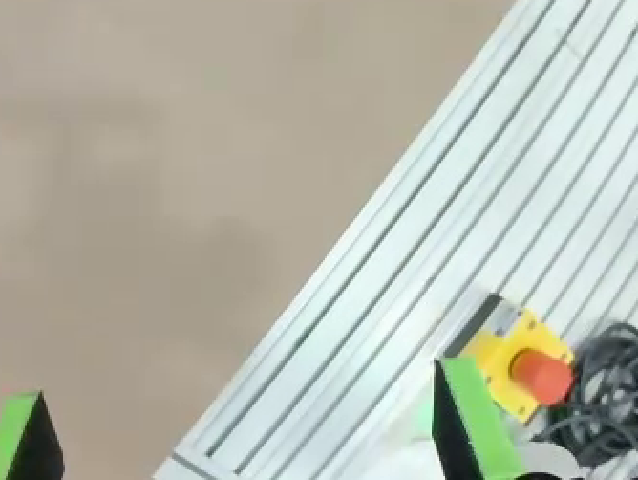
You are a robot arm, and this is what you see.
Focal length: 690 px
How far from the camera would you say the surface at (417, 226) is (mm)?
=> approximately 567 mm
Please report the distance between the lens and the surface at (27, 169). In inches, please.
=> approximately 13.4 in
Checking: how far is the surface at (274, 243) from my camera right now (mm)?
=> approximately 390 mm
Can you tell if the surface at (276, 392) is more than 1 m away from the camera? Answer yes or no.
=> no
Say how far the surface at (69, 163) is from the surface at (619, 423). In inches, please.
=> approximately 22.4 in
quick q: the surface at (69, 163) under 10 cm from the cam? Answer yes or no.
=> no
